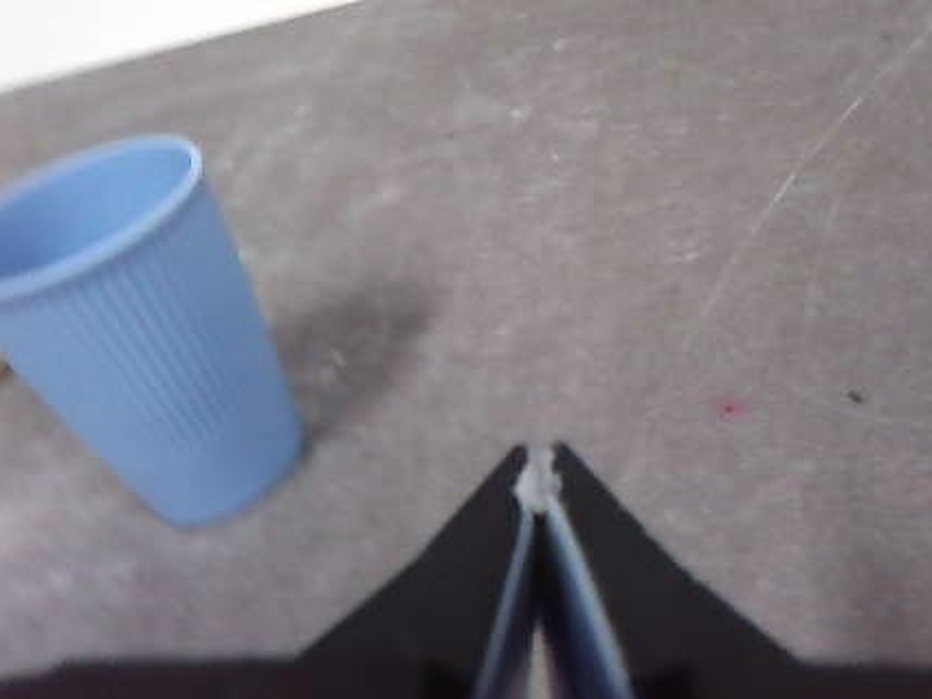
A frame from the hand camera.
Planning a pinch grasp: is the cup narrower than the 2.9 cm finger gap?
Nope.

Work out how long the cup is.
Approx. 12.2 cm.

